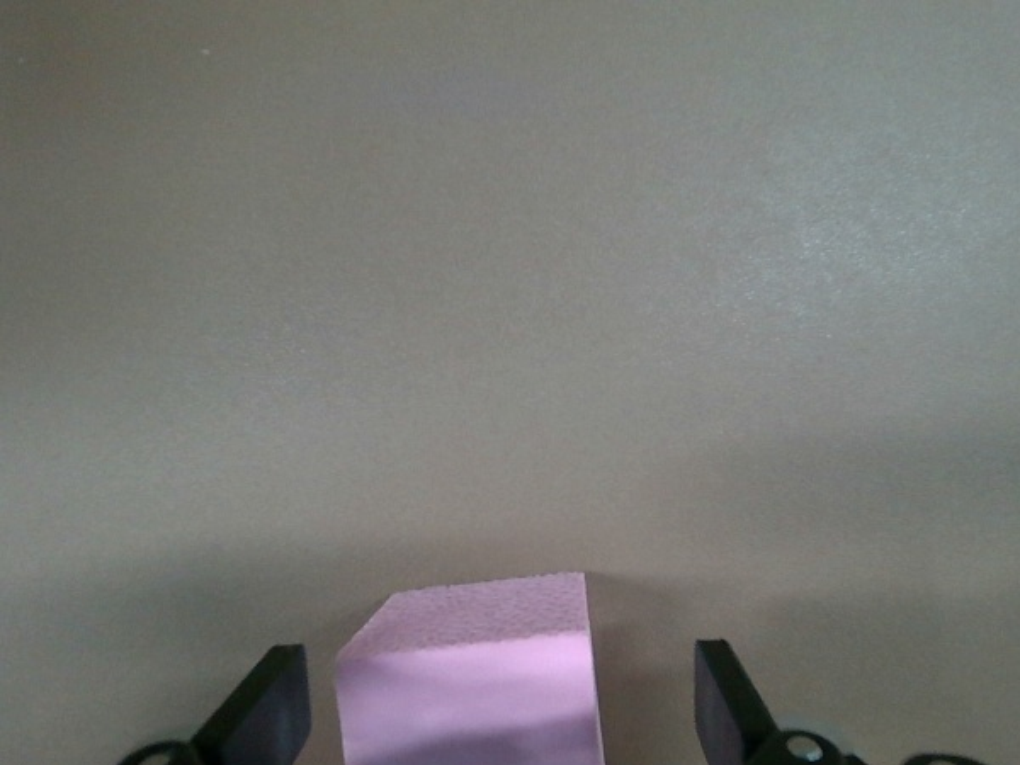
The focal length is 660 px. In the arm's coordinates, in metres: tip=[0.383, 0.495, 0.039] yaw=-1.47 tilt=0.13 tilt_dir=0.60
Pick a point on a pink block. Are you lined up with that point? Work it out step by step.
Pink block: at (468, 682)
Where the gripper would land: (504, 650)
Error right in the image ~ -0.006 m
Error up in the image ~ 0.000 m
Image right, in the arm's axes = (cos(yaw), sin(yaw)) = (cos(-1.47), sin(-1.47)) = (0.101, -0.995)
Image up, in the arm's axes = (-sin(yaw), cos(yaw)) = (0.995, 0.101)
Move = error right * image right + error up * image up = -0.006 * (0.101, -0.995) + 0.000 * (0.995, 0.101) = (-0.001, 0.006) m
Goal = tip + move = (0.383, 0.495) + (-0.001, 0.006) = (0.382, 0.501) m
Distance to move = sqrt((-0.001)**2 + 0.006**2) = 0.006 m
Lined up (within 0.02 m)? 0.006 < 0.02, so yes
